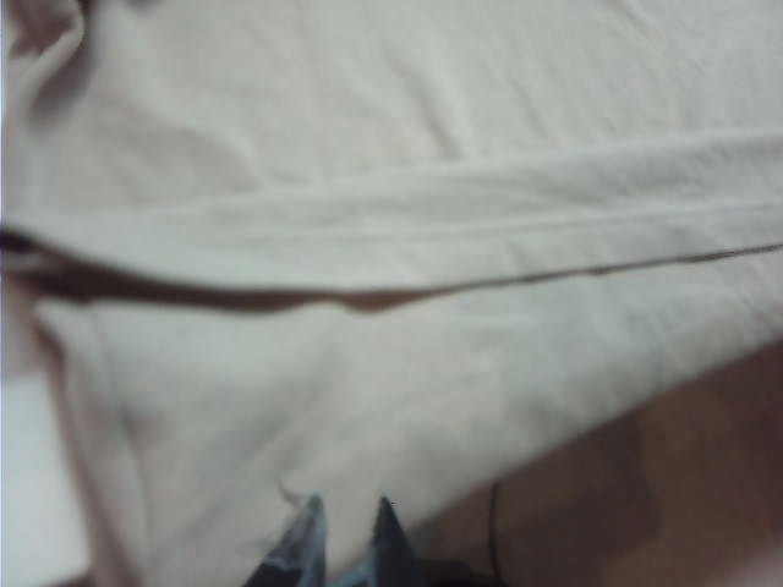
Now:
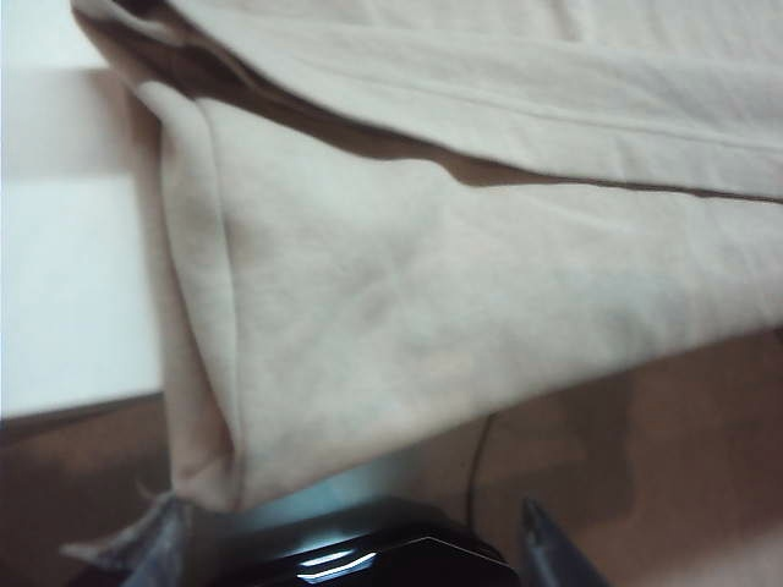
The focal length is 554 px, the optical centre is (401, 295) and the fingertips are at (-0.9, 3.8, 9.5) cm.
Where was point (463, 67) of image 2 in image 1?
[346, 210]
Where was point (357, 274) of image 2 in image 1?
[261, 428]
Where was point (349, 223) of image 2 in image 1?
[247, 383]
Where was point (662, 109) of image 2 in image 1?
[546, 203]
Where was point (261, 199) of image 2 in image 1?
[155, 386]
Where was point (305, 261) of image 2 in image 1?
[206, 431]
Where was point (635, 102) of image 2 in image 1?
[518, 203]
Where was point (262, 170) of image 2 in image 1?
[154, 358]
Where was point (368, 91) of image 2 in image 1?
[252, 257]
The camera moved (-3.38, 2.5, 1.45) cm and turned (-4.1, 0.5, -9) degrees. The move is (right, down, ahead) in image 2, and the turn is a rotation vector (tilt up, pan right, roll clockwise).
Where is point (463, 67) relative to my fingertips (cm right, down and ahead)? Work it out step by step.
Match in image 1: (346, 210)
Lens distortion: small
Without the rotation = (346, 210) rotated by (4.1, -0.5, 9) degrees = (358, 161)
Parallax in x = 358 - 463 = -105 px
Pixels from centre = 358 - 401 = -43 px
Depth = (focal length * move right - pixels from centre * move ahead) / parallax = (554 * (-3.38) - (-43) * 1.45) / (-105) = (-1872.52 - (-62.35)) / (-105) = -1810.17 / (-105) = 17.2 cm
Right of the camera = (x - centre x) * depth / focal length = (463 - 401) * 17.2 / 554 = 1.9 cm
Down from the camera = (y - centre y) * depth / focal length = (67 - 295) * 17.2 / 554 = -7.1 cm
Offset = (right, down, depth) - fingertips = (1.9, -7.1, 17.2) - (-0.9, 3.8, 9.5) = (2.8, -10.9, 7.7) cm
If I closed now, would that point be between the fingertips? no
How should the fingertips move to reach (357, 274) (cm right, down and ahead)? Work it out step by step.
Match in image 1: (261, 428)
Lens distortion: small
Without the rotation = (261, 428) rotated by (4.1, -0.5, 9) degrees = (242, 364)
Parallax in x = 242 - 357 = -115 px
Pixels from centre = 242 - 401 = -159 px
Depth = (focal length * move right - pixels from centre * move ahead) / parallax = (554 * (-3.38) - (-159) * 1.45) / (-115) = (-1872.52 - (-230.55)) / (-115) = -1641.97 / (-115) = 14.3 cm
Right of the camera = (x - centre x) * depth / focal length = (357 - 401) * 14.3 / 554 = -1.1 cm
Down from the camera = (y - centre y) * depth / focal length = (274 - 295) * 14.3 / 554 = -0.5 cm
Offset = (right, down, depth) - fingertips = (-1.1, -0.5, 14.3) - (-0.9, 3.8, 9.5) = (-0.2, -4.3, 4.8) cm
If I closed now, would that point be between the fingertips? no
